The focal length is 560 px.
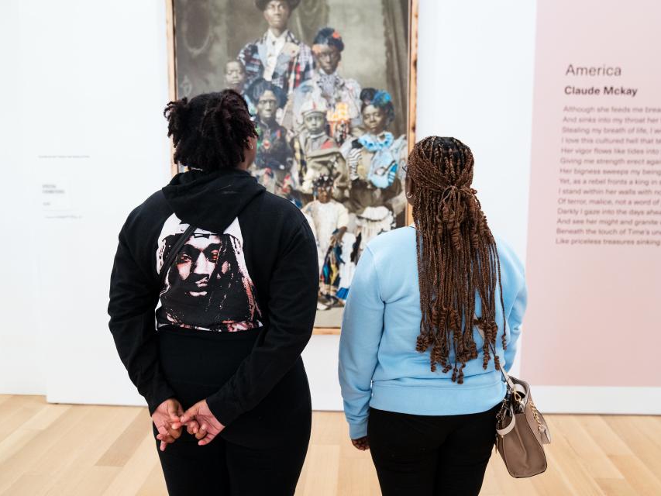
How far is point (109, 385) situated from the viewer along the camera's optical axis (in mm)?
3657

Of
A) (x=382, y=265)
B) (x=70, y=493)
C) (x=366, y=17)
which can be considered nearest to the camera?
(x=382, y=265)

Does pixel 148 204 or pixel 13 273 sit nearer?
pixel 148 204

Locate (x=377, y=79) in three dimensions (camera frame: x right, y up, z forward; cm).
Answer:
(28, 98, 327)

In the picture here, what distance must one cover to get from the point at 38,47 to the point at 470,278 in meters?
3.09

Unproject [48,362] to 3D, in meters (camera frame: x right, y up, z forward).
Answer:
(-1.84, -0.74, 3.65)

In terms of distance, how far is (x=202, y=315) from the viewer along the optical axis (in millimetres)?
1476

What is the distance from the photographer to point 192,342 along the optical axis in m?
1.52

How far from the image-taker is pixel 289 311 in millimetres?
1455

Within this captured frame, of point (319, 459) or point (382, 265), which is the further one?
point (319, 459)

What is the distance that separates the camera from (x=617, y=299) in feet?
11.3

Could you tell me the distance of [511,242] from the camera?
11.3 feet

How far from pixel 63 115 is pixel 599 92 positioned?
322 centimetres

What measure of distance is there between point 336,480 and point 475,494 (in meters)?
1.25

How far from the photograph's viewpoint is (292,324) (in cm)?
146

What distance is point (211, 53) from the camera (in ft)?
10.8

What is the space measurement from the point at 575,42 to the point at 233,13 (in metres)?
1.99

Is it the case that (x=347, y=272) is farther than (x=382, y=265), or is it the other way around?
(x=347, y=272)

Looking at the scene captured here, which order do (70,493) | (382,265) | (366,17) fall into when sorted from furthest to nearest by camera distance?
(366,17), (70,493), (382,265)

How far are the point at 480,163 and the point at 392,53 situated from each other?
2.73 feet

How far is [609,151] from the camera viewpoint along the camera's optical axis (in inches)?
131

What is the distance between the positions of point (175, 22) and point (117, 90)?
541 mm

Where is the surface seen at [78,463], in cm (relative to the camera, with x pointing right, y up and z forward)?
(-132, -113, 294)
